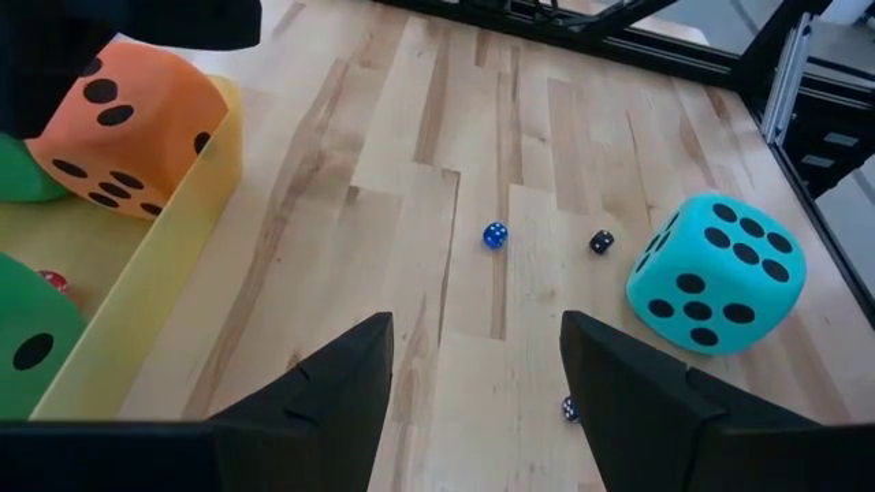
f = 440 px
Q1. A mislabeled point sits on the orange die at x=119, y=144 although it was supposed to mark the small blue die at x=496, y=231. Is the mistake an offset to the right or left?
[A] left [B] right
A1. A

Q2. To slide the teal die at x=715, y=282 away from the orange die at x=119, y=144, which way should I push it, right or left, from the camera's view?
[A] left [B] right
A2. B

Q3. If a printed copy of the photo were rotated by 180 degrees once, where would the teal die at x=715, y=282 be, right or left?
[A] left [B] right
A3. A

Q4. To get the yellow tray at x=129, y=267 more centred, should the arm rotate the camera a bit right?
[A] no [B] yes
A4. A

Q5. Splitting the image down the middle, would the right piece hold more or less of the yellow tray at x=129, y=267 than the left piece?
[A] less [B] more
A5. A

